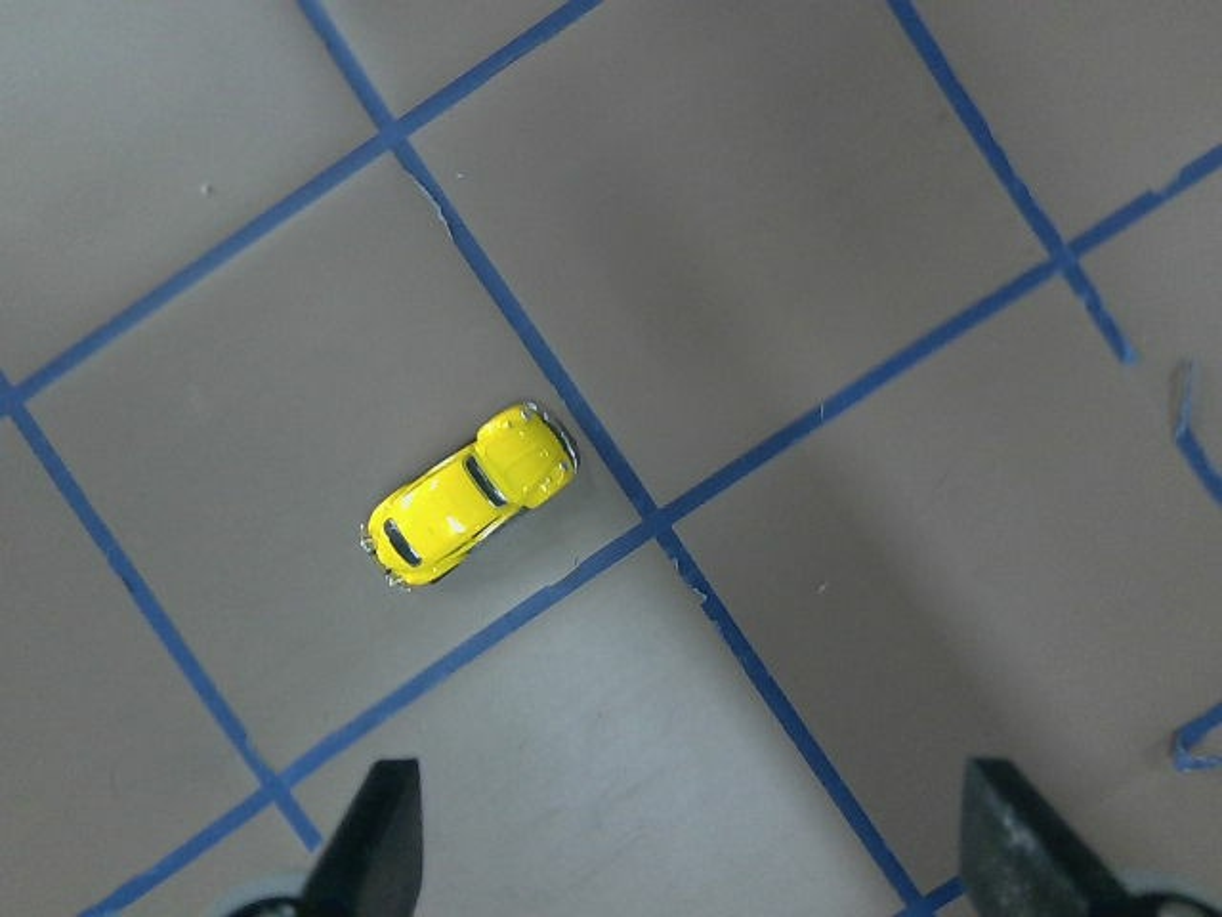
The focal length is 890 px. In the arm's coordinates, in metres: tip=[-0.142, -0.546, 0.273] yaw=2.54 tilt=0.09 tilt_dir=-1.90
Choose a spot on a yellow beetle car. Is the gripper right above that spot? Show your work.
Yellow beetle car: pixel (520, 463)
Where the gripper would land: (660, 562)
Offset right in the image ≈ -0.066 m
Offset up in the image ≈ 0.053 m
Image right, in the arm's axes = (cos(yaw), sin(yaw)) = (cos(2.54), sin(2.54)) = (-0.824, 0.566)
Image up, in the arm's axes = (-sin(yaw), cos(yaw)) = (-0.566, -0.824)
Move = offset right × image right + offset up × image up = -0.066 × (-0.824, 0.566) + 0.053 × (-0.566, -0.824) = (0.024, -0.081) m
Target = tip + move = (-0.142, -0.546) + (0.024, -0.081) = (-0.118, -0.627) m
Length of the move = √(0.024² + (-0.081)²) = 0.084 m
Lined up (within 0.02 m)? 0.084 ≥ 0.02, so no
